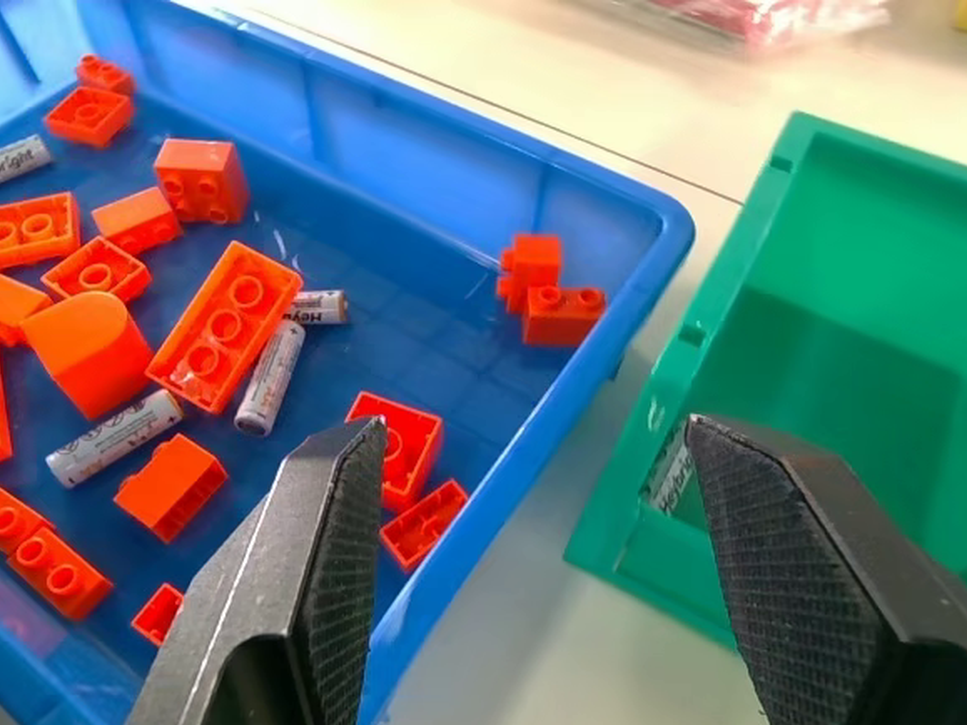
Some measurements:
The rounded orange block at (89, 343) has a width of 3.2 cm.
